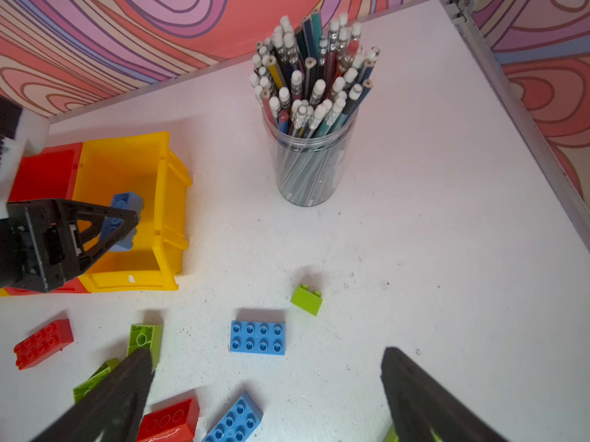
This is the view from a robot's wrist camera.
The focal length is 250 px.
Query: Which is farther out, pixel column 226, row 41 or pixel column 86, row 308?
Result: Pixel column 226, row 41
Query: Which is farther out, pixel column 251, row 280 or pixel column 463, row 76?
Result: Pixel column 463, row 76
Query: Looking at this photo, what's the depth of the yellow container near column 169, row 214, in inches?
Result: 11.6 in
Query: From this vantage point, how far off is pixel column 335, row 339, in inches?
Result: 11.8 in
Query: Distance from camera to pixel column 362, row 182: does it exceed 8 in? Yes or no?
Result: Yes
Query: How far back from the lens is pixel column 24, row 299, in inches?
Result: 12.6 in
